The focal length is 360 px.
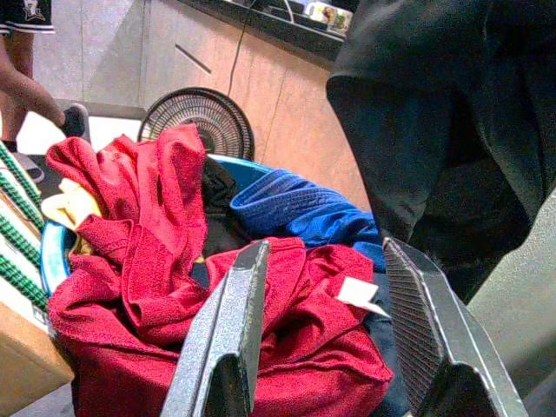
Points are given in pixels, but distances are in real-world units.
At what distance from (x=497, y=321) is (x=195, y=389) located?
680mm

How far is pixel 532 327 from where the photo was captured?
0.657 metres

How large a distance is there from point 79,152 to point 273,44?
0.771m

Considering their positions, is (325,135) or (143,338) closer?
(143,338)

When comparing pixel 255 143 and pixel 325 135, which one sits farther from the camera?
pixel 255 143

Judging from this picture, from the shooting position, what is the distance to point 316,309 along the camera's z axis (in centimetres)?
23.8

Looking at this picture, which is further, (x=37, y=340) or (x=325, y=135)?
(x=325, y=135)

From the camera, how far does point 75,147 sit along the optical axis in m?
0.303

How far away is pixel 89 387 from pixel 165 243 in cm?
11.6

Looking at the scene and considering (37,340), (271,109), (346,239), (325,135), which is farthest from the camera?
(271,109)

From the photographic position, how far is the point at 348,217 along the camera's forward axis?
0.384 meters

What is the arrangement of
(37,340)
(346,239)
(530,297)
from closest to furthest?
(37,340), (346,239), (530,297)

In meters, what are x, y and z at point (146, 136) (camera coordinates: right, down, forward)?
(-0.367, -0.185, 0.926)

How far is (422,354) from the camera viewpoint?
76 millimetres

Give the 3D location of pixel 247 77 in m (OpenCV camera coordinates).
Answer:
(-0.116, -0.388, 1.059)

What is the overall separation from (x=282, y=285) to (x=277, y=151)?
2.453 feet

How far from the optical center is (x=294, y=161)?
0.894 m

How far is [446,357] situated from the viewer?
6.7 centimetres

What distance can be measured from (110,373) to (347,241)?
253mm

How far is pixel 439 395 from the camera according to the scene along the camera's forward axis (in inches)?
2.78

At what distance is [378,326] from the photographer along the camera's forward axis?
271 mm

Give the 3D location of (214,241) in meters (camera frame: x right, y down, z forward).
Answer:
(-0.083, 0.041, 0.413)

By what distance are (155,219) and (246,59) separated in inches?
34.45
